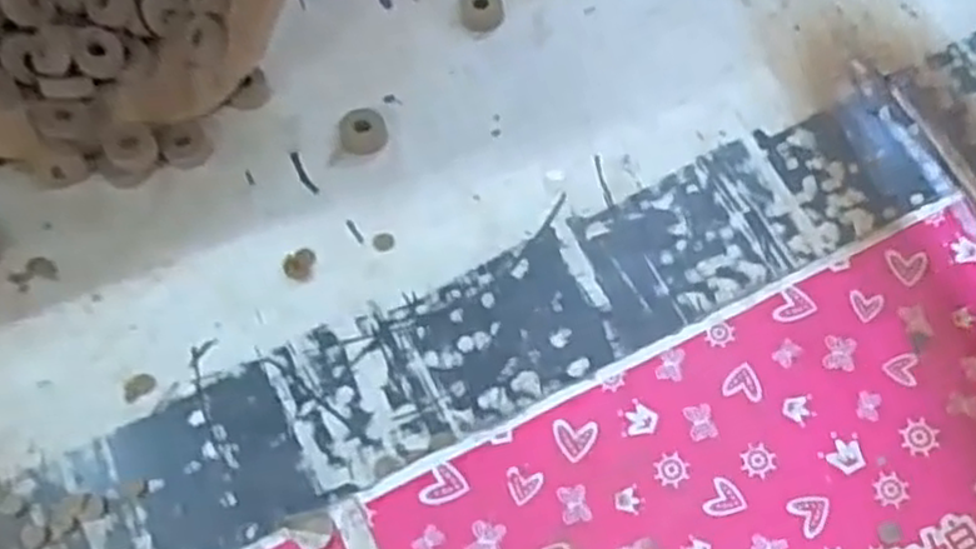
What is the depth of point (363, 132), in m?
0.483
